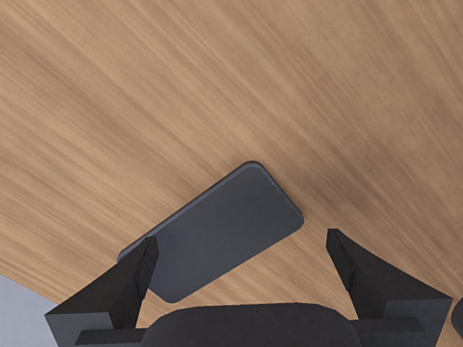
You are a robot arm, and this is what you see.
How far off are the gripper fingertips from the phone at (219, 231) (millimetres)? About 75 millimetres.
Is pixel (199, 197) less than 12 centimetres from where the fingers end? Yes.
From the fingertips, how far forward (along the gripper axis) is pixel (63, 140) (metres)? About 0.067 metres.
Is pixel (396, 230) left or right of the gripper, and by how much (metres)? Right by 0.128 metres.
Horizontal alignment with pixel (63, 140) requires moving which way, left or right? Left.
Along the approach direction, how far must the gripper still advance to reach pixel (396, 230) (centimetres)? About 7.2 centimetres.
